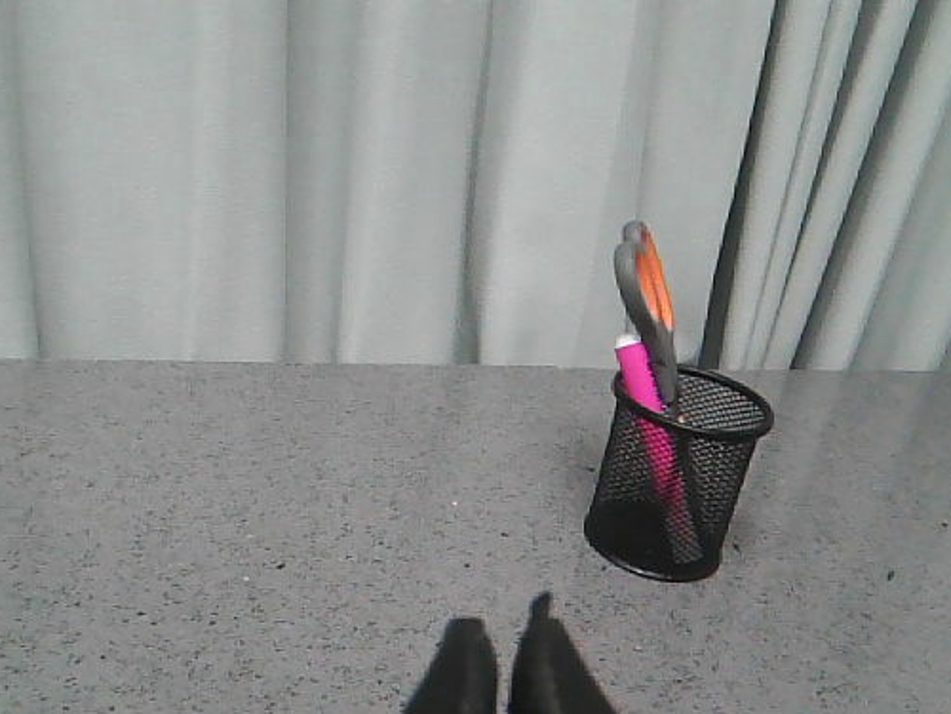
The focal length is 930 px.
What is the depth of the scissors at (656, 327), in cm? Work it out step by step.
Actual size ≈ 9.2 cm
Edges: (623, 226), (676, 385)
Size in pixels = √((676 - 623)² + (385 - 226)²) = 168 px
Depth = focal length · actual size / size in pixels = 930 · 9.2 / 168 = 50.9 cm
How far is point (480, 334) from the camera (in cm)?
75.5
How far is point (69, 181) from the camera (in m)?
0.600
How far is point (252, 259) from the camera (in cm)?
63.8
